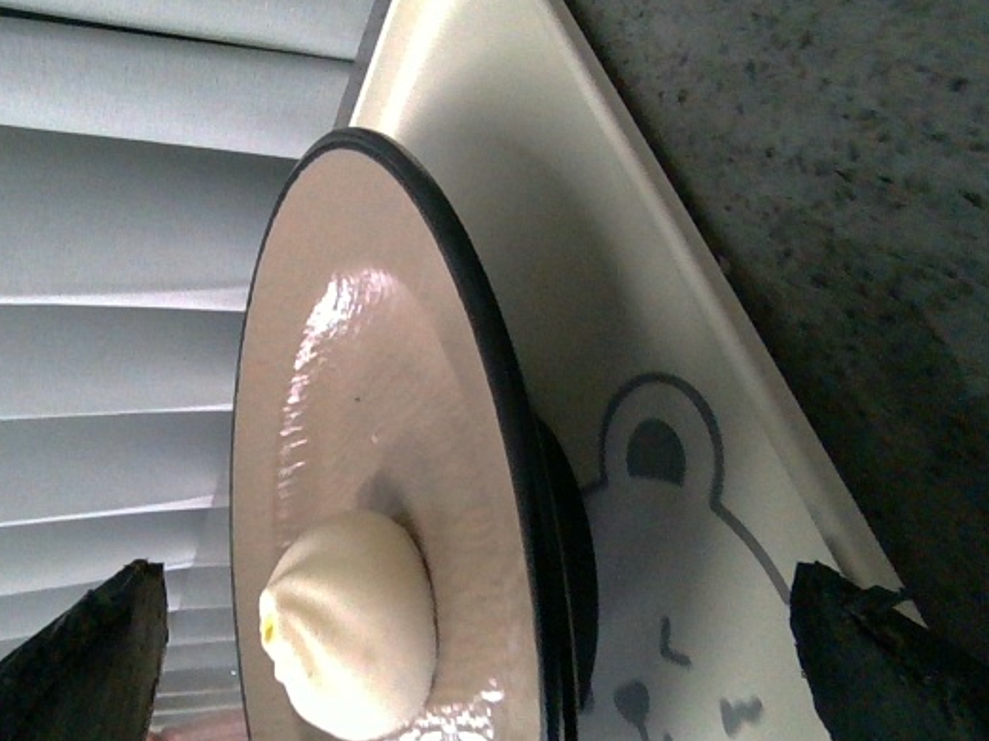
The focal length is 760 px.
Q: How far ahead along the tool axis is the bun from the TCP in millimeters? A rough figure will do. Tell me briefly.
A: Close to 55 millimeters.
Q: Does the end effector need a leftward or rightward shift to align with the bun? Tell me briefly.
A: It's left for the bun.
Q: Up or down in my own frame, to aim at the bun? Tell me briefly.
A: Direction: down.
